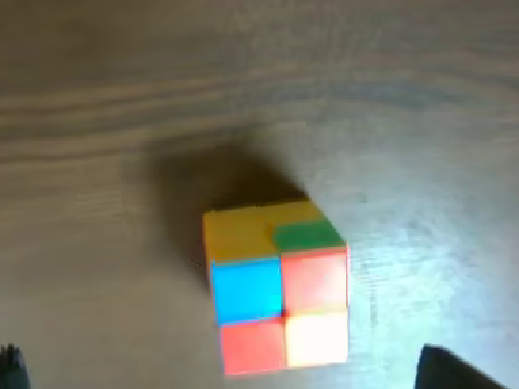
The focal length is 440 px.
The multicoloured cube near (x=277, y=248) lies ahead of the gripper tips, along the gripper axis, by 3 inches.
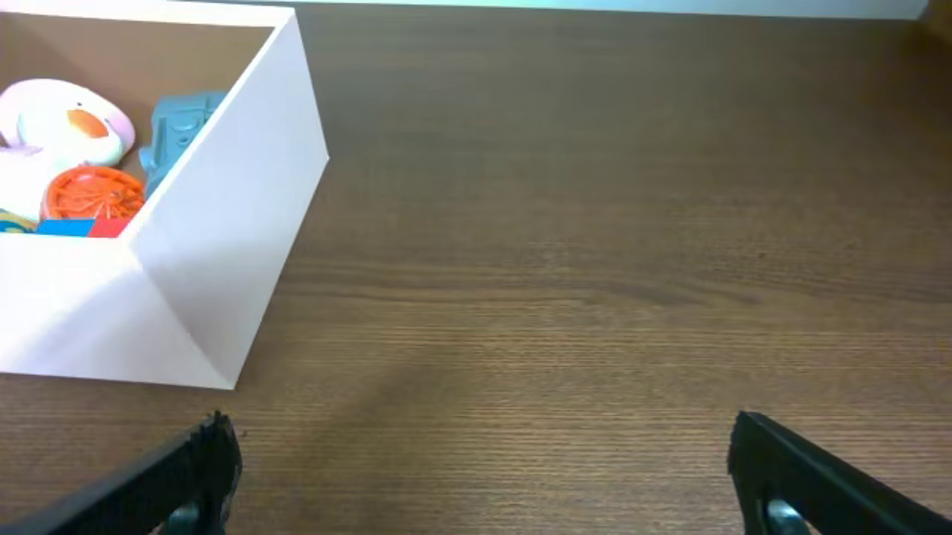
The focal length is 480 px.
The box near (x=134, y=306) lies ahead of the gripper tips, along the gripper axis, by 3 inches.
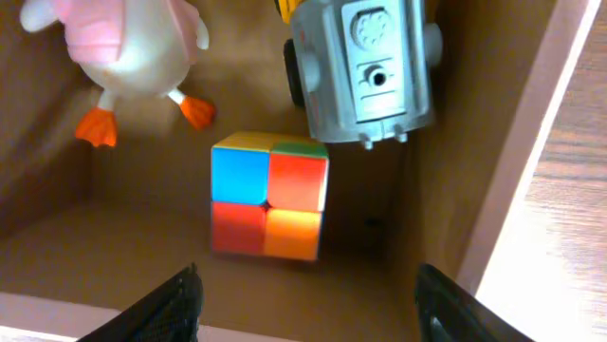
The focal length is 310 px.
The multicoloured cube near (x=270, y=166) lies ahead of the gripper tips, along the gripper axis, by 2 inches.
